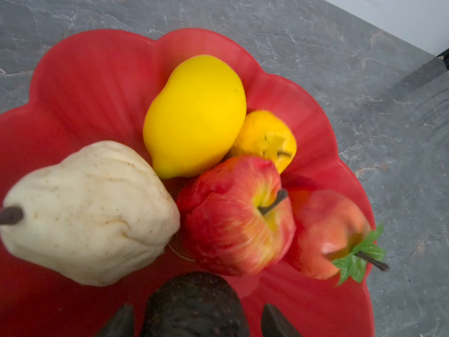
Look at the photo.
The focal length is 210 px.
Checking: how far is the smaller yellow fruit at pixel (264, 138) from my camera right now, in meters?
0.147 m.
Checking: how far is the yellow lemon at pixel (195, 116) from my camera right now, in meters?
0.124 m.
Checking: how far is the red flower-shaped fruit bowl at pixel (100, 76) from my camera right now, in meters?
0.133 m.
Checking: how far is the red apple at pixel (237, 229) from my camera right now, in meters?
0.107 m.
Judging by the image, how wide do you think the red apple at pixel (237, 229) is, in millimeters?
67 mm.
